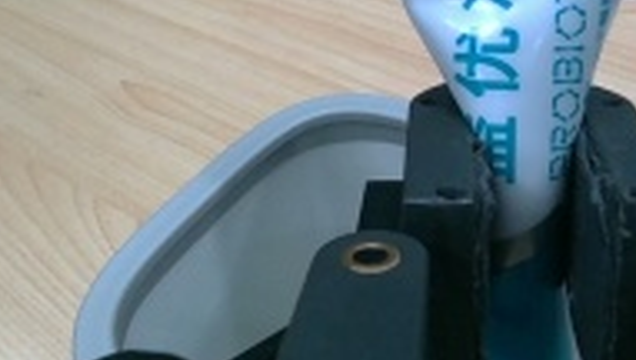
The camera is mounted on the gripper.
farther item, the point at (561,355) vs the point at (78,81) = the point at (78,81)
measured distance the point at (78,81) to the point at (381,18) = 0.15 metres
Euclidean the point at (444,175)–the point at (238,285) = 0.08 metres
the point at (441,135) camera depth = 0.09 metres
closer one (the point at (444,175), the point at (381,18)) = the point at (444,175)
